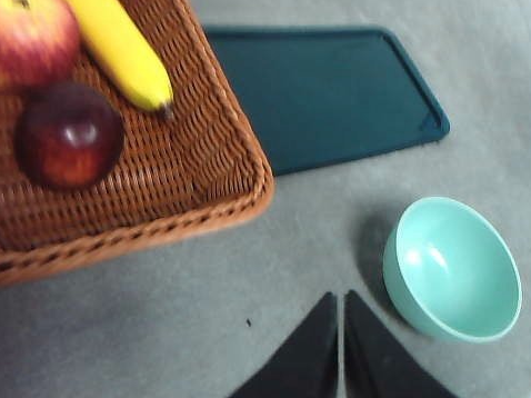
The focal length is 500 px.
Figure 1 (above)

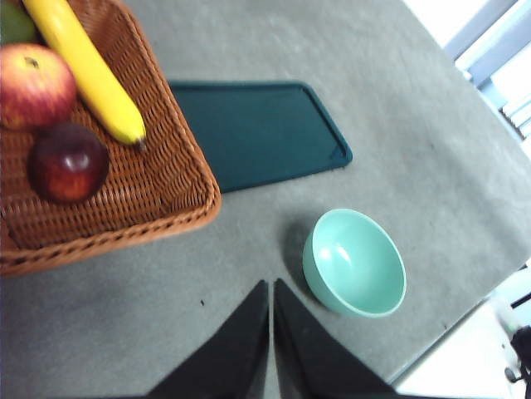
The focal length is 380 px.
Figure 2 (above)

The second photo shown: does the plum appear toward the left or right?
Left.
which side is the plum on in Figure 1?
Left.
